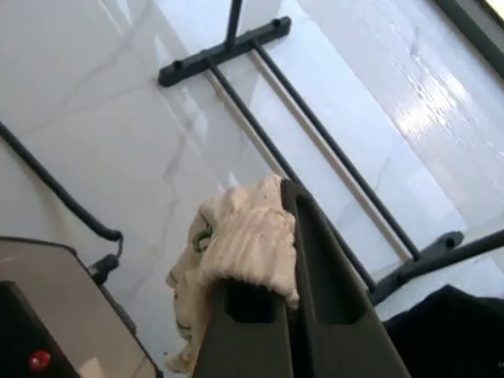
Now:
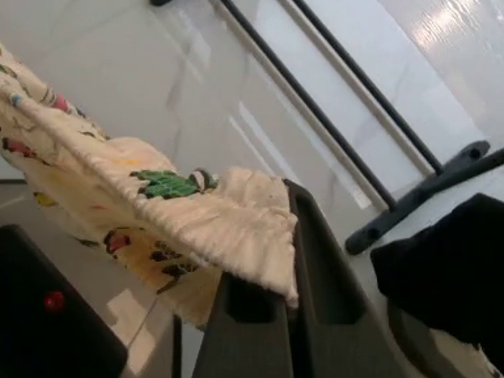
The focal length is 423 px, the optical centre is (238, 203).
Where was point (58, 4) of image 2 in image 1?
[74, 77]
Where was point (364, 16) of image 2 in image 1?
[352, 110]
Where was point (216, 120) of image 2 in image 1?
[210, 194]
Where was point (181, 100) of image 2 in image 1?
[179, 172]
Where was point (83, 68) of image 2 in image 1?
[90, 136]
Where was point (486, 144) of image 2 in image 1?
[460, 235]
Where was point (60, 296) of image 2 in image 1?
[47, 356]
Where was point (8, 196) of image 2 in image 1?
[7, 253]
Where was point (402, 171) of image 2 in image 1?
[382, 255]
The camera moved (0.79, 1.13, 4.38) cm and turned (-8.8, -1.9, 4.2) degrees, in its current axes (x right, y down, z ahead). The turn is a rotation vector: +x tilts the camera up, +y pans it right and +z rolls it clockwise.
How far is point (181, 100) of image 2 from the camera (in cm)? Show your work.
In image 1: (179, 172)
Lens distortion: small
With the camera's turn undone = (179, 172) rotated by (8.8, 1.9, -4.2) degrees = (188, 110)
Shift in y = 110 - 100 = 10 px
Pixels from centre = 110 - 203 = -93 px
Depth = (focal length * move down - pixels from centre * move ahead) / shift = (423 * 1.13 - (-93) * 4.38) / 10 = (477.99 - (-407.34)) / 10 = 885.33 / 10 = 88.5 cm
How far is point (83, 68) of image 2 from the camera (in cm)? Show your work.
In image 1: (90, 136)
Lens distortion: small
With the camera's turn undone = (90, 136) rotated by (8.8, 1.9, -4.2) degrees = (94, 79)
Shift in x = 94 - 83 = 11 px
Pixels from centre = 94 - 238 = -144 px
Depth = (focal length * move right - pixels from centre * move ahead) / shift = (423 * 0.79 - (-144) * 4.38) / 11 = (334.17 - (-630.72)) / 11 = 964.89 / 11 = 87.7 cm
